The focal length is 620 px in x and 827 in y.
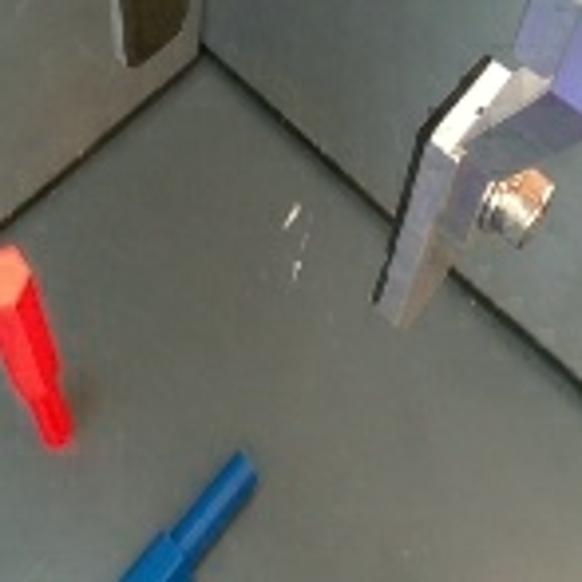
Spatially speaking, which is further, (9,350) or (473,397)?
(473,397)

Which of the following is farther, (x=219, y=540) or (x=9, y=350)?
(x=219, y=540)

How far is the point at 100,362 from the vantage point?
12.70 inches

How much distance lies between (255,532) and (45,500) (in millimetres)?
101

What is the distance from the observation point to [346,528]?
0.298 metres

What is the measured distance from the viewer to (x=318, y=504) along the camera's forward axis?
0.989ft

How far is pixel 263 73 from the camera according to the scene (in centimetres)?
41.1

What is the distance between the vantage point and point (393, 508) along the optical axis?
30.4 cm

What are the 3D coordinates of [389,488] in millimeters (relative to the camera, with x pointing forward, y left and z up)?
(308, -47, -72)

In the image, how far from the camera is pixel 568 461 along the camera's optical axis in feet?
1.064

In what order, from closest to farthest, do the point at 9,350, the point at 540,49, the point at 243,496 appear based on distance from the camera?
the point at 540,49 < the point at 9,350 < the point at 243,496

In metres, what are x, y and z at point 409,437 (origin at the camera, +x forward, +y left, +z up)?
(0.322, -0.059, -0.055)

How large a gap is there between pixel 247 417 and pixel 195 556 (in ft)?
0.206

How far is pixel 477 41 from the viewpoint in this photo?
35.4 cm

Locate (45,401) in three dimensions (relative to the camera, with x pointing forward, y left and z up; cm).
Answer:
(27.4, 11.2, -3.8)

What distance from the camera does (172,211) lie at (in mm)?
372

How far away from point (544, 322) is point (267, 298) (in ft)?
0.484

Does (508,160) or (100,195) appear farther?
(100,195)

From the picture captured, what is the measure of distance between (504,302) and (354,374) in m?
0.089

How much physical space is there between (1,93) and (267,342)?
0.619ft

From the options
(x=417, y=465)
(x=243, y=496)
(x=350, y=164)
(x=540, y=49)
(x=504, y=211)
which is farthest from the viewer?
(x=350, y=164)

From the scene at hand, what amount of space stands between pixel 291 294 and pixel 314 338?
0.080 feet

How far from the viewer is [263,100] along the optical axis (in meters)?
0.419
